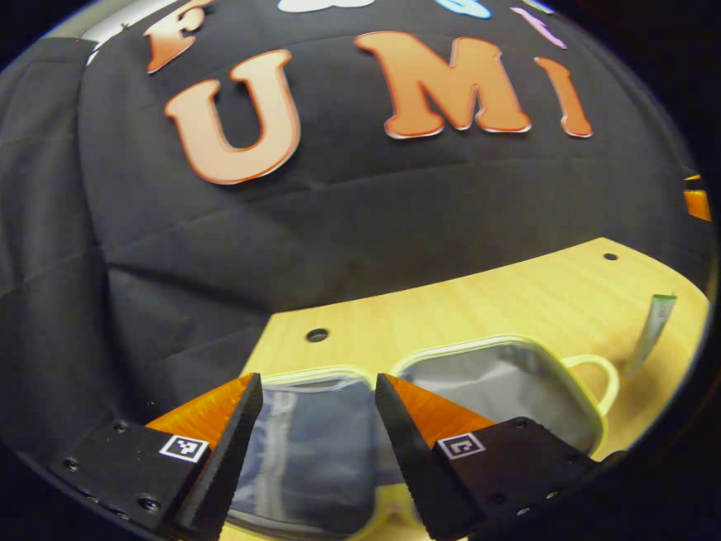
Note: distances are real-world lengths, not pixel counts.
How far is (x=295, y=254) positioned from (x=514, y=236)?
0.58 meters

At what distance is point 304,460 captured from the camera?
21.1 centimetres

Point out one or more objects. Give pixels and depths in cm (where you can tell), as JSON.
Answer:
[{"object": "small suitcase", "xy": [499, 379], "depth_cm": 30.5}, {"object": "green-and-white tube", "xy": [651, 331]}]

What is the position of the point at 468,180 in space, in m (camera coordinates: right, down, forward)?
(0.259, -0.229, 0.537)

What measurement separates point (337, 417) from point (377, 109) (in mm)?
599

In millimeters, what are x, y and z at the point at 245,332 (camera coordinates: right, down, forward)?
(-313, 200, 657)

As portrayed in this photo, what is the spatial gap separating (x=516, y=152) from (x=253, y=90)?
63.1cm

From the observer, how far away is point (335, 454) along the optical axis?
21.7 cm

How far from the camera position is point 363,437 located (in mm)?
236

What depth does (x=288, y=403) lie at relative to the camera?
0.30 m

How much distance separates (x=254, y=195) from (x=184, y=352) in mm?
517

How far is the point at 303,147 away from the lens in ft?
1.55

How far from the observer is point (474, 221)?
1.932 ft

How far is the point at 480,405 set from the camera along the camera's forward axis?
0.896ft

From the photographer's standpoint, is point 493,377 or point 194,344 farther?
point 194,344

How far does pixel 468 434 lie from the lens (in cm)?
7.3

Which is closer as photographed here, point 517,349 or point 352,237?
point 517,349
